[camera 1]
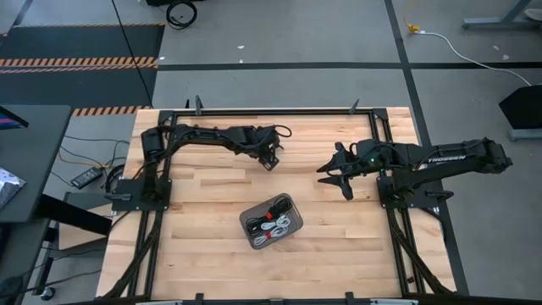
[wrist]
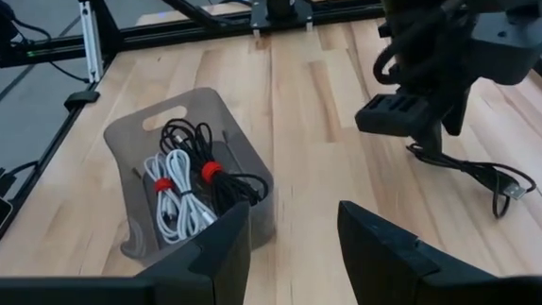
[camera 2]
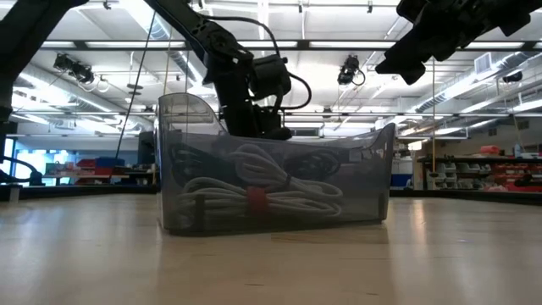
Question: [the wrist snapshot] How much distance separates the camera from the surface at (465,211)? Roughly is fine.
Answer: 31 centimeters.

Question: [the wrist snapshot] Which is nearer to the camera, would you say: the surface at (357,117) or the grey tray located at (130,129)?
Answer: the surface at (357,117)

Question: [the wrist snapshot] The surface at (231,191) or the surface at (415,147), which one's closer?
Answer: Closer: the surface at (231,191)

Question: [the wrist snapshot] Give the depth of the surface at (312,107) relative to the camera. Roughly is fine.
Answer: Its depth is about 45 centimeters.

